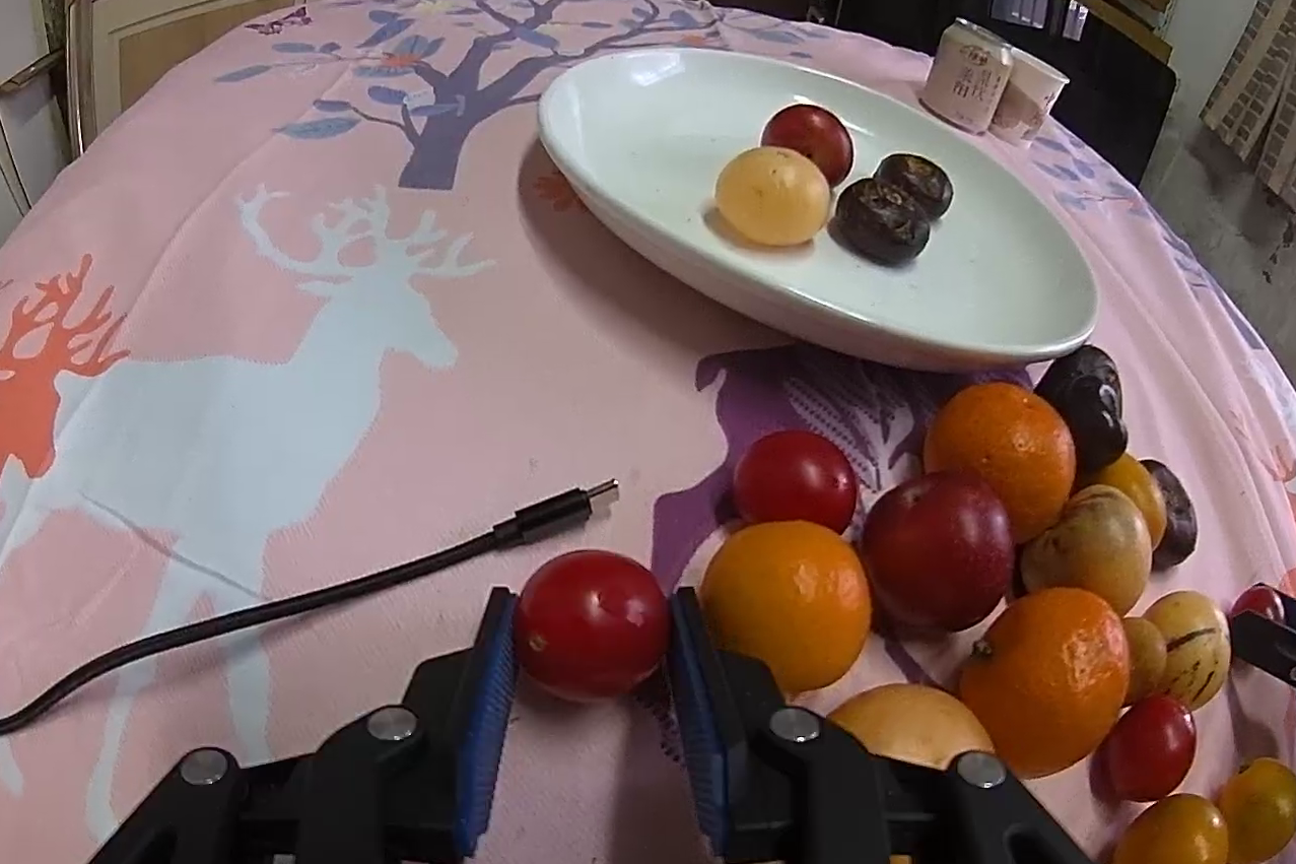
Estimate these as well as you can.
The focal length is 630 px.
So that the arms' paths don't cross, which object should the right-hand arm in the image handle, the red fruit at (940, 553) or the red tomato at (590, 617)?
the red fruit
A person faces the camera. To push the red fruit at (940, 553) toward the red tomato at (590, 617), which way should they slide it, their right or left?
right
